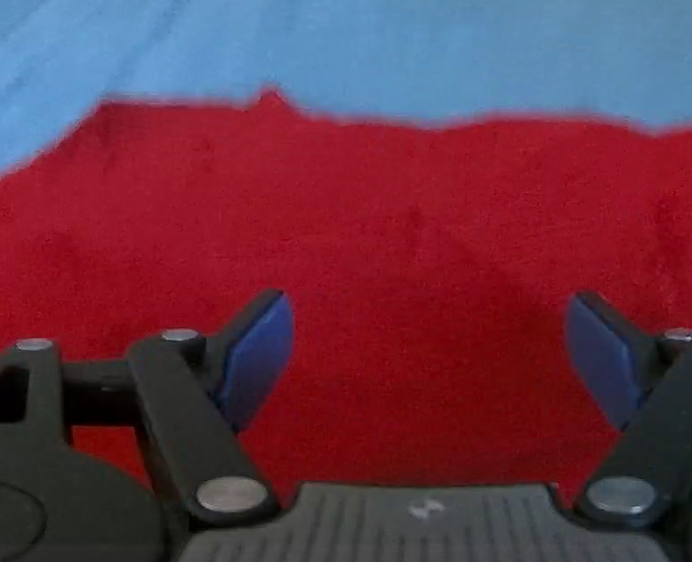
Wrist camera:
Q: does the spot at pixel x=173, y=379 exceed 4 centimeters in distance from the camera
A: Yes.
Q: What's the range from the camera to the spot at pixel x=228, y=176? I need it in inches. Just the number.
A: 10.3
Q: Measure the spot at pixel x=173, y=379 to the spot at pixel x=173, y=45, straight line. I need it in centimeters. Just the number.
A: 35.3
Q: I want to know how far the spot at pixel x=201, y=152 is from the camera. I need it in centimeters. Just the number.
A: 28.0
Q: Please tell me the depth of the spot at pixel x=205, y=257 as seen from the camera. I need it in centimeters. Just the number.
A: 23.2
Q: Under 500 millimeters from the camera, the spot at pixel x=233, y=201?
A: Yes.
